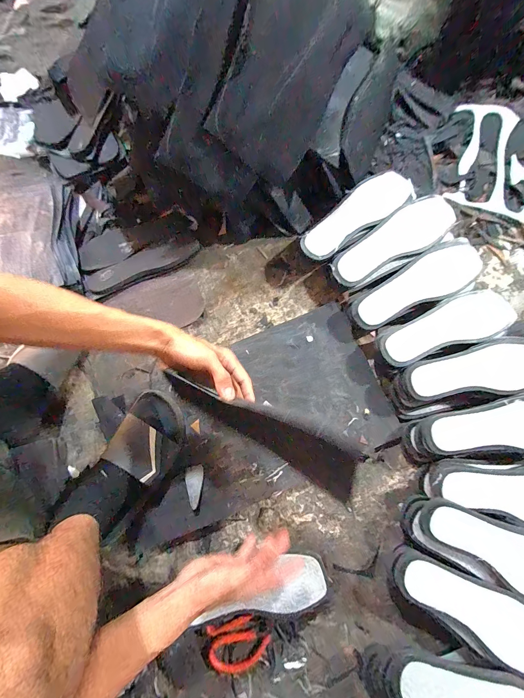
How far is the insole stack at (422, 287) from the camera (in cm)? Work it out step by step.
Edge pixels: (352, 317), (478, 254)
Actual span ≈ 27.5 cm
Span in the image = √((478 − 352)² + (317 − 254)²) = 141 px
Focal length ≈ 280 px
Distance from the camera = focal length × actual span / span in the image = 280 × 27.5 / 141 = 54.6 cm
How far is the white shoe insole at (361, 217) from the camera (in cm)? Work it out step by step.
Edge pixels: (302, 251), (404, 177)
Actual span ≈ 24.7 cm
Span in the image = √((404 − 302)² + (251 − 177)²) = 126 px
Distance from the camera = focal length × actual span / span in the image = 280 × 24.7 / 126 = 54.9 cm
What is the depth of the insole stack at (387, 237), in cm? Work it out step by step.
Edge pixels: (338, 282), (450, 205)
Actual span ≈ 27.1 cm
Span in the image = √((450 − 338)² + (282 − 205)²) = 136 px
Distance from the camera = focal length × actual span / span in the image = 280 × 27.1 / 136 = 55.8 cm
